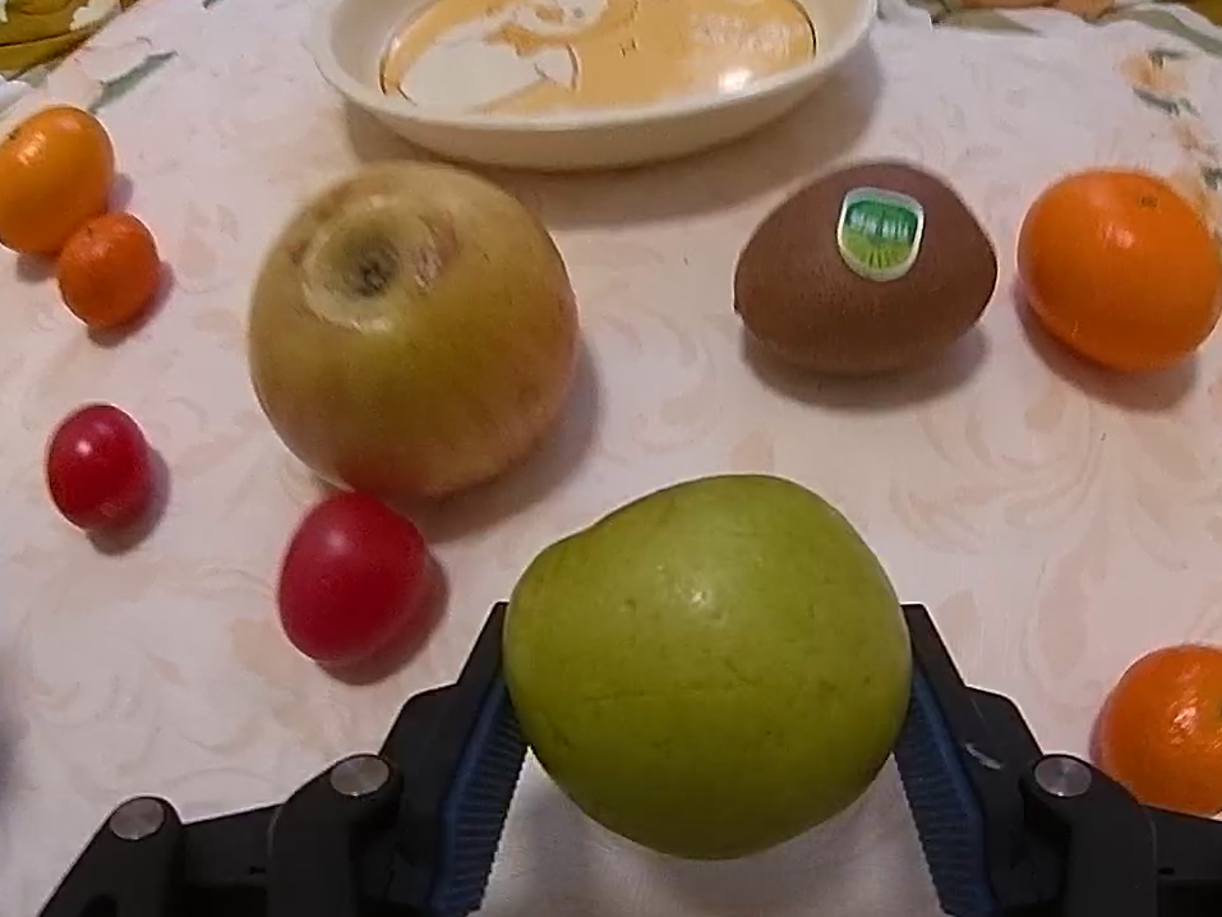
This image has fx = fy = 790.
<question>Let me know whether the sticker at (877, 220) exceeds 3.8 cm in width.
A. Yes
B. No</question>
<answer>B</answer>
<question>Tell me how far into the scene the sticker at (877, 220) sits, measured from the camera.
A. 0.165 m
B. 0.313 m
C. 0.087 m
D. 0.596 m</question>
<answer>A</answer>
